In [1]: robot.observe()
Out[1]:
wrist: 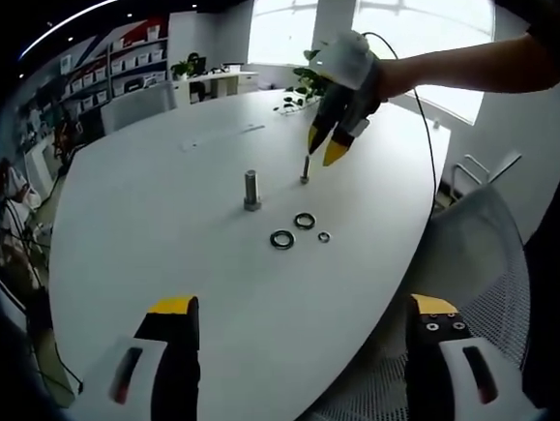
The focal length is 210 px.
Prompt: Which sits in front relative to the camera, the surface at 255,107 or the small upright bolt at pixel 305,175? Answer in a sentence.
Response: Between the surface at 255,107 and the small upright bolt at pixel 305,175, the one more in the foreground is the small upright bolt at pixel 305,175.

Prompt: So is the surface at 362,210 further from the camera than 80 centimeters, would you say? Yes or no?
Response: no

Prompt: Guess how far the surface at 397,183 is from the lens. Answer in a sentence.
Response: The range from the camera to the surface at 397,183 is 44.1 centimeters.

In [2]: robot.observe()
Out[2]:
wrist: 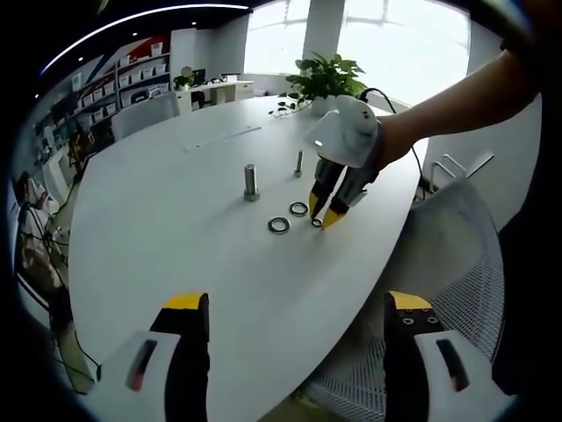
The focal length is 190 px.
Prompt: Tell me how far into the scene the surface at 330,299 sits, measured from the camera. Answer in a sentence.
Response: The distance from the camera to the surface at 330,299 is 21.6 centimeters.

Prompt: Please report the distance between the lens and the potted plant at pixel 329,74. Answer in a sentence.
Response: The z-distance from the camera to the potted plant at pixel 329,74 is 69.1 centimeters.

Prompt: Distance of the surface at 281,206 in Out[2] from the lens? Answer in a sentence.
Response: The camera sees the surface at 281,206 in Out[2] at a depth of 33.3 centimeters.

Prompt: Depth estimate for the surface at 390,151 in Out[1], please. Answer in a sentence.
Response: The scene depth at the surface at 390,151 in Out[1] is 59.5 centimeters.

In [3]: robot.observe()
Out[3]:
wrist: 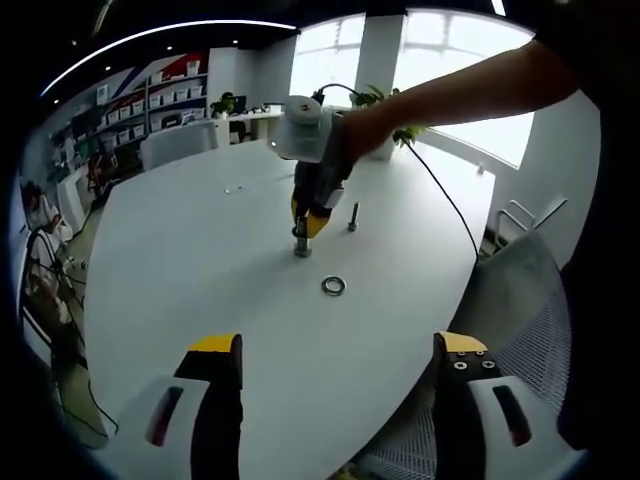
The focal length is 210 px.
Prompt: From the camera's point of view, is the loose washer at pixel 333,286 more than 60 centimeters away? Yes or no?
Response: no

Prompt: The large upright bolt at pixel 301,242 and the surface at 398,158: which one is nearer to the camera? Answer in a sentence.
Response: Of the large upright bolt at pixel 301,242 and the surface at 398,158, the shallower in depth is the large upright bolt at pixel 301,242.

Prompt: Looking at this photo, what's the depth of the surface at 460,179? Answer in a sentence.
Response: Seen from the camera, the surface at 460,179 lies at a depth of 93.3 centimeters.

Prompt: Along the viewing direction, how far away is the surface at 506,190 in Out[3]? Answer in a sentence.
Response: From where the picture was taken, the surface at 506,190 in Out[3] is about 168.4 centimeters away.

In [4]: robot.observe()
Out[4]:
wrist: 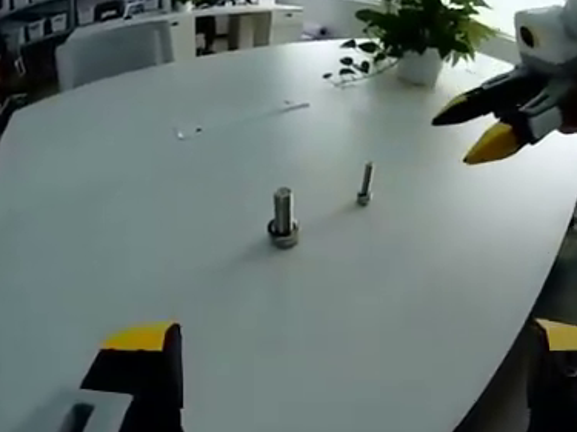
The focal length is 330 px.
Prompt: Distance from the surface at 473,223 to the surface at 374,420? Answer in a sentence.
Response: The surface at 473,223 lies at a distance from the surface at 374,420 of about 29.6 centimeters.

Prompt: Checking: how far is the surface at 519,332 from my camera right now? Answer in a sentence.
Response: Measured from the camera, the surface at 519,332 is 25.5 centimeters away.

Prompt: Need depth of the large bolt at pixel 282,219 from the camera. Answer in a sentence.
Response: The distance between the lens and the large bolt at pixel 282,219 is 34.5 centimeters.

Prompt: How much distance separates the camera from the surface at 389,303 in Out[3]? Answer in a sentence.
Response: The distance from the camera to the surface at 389,303 in Out[3] is 29.1 centimeters.

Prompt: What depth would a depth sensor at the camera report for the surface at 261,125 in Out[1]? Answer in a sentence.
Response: The surface at 261,125 in Out[1] is at a depth of 67.0 centimeters.

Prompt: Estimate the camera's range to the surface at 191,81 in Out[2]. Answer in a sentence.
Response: The camera is separated from the surface at 191,81 in Out[2] by 211.5 centimeters.

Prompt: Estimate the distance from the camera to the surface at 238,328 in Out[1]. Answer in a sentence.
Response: The range from the camera to the surface at 238,328 in Out[1] is 19.6 centimeters.

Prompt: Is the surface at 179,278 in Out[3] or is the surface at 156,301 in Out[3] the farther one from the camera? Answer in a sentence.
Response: Of the surface at 179,278 in Out[3] and the surface at 156,301 in Out[3], the more remote from the camera is the surface at 179,278 in Out[3].

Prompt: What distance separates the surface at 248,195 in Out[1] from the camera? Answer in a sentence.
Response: The surface at 248,195 in Out[1] has a depth from the camera of 32.8 centimeters.

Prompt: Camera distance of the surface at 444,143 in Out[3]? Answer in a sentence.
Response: The surface at 444,143 in Out[3] has a depth from the camera of 200.4 centimeters.

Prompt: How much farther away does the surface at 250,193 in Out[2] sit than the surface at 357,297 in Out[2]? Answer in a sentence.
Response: How much farther the surface at 250,193 in Out[2] is than the surface at 357,297 in Out[2] from the camera: 11.2 centimeters.

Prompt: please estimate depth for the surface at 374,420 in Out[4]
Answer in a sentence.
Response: Seen from the camera, the surface at 374,420 in Out[4] lies at a depth of 21.2 centimeters.

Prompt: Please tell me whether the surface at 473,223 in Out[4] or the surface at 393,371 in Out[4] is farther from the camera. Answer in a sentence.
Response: Comparing the surface at 393,371 in Out[4] and the surface at 473,223 in Out[4], the more distant object is the surface at 473,223 in Out[4].

